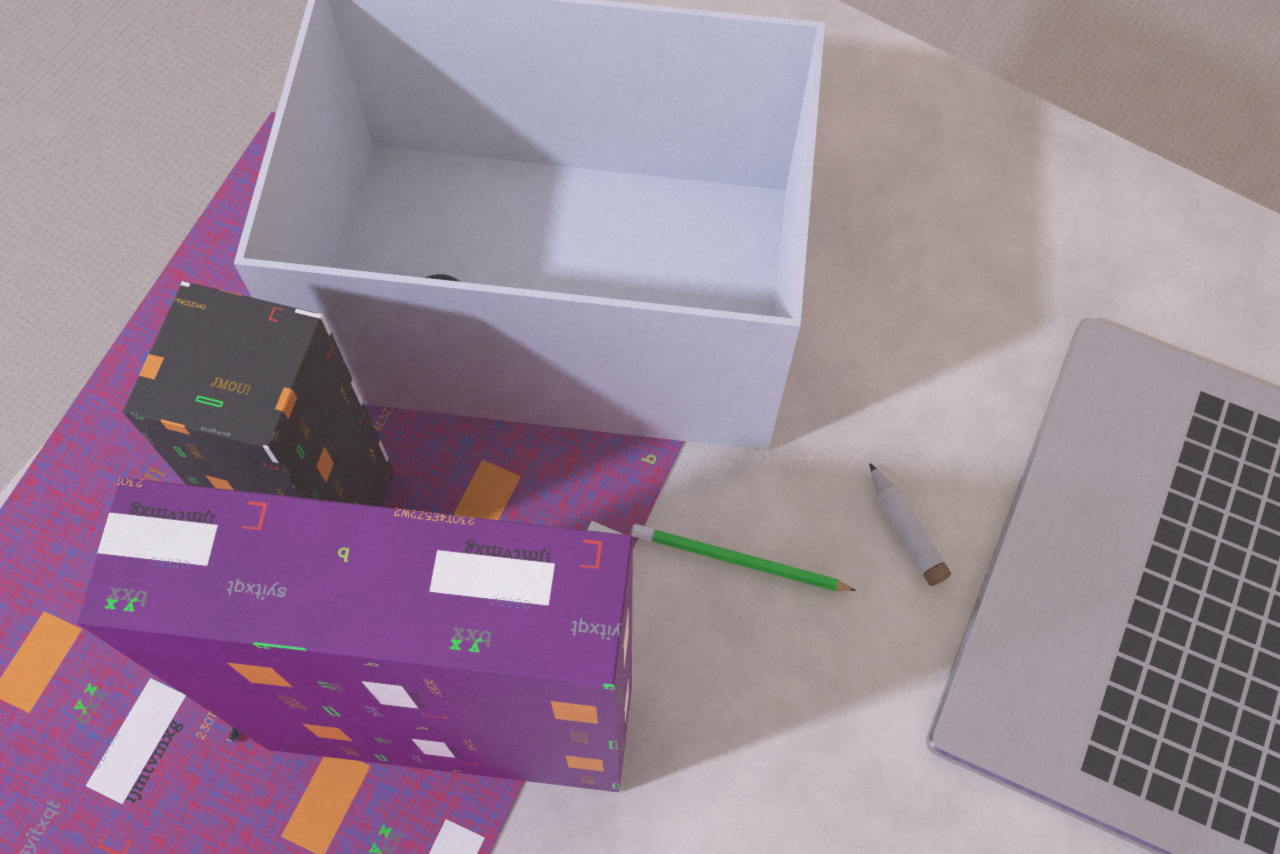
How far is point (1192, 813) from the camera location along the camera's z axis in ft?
2.410

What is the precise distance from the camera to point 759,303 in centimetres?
87.1

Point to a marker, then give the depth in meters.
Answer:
(910,529), 0.798 meters

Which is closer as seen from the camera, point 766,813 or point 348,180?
point 766,813

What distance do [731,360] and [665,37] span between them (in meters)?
0.206

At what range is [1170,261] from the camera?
892 mm

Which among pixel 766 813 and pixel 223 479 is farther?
pixel 766 813

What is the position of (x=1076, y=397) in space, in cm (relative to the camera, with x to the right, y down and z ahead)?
(28.1, -1.9, 83.8)

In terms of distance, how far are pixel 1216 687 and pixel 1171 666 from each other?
0.090 ft

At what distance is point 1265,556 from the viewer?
2.612 feet

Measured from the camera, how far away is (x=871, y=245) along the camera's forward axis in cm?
89.6

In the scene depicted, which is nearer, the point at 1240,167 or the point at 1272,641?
the point at 1272,641

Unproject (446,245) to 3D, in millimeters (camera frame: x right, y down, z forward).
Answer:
(-132, -124, 887)

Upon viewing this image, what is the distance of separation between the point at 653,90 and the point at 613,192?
99mm

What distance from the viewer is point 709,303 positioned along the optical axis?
2.856 ft

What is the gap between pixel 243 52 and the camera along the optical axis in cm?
201.5

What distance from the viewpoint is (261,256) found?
717 mm

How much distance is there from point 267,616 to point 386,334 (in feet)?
0.915
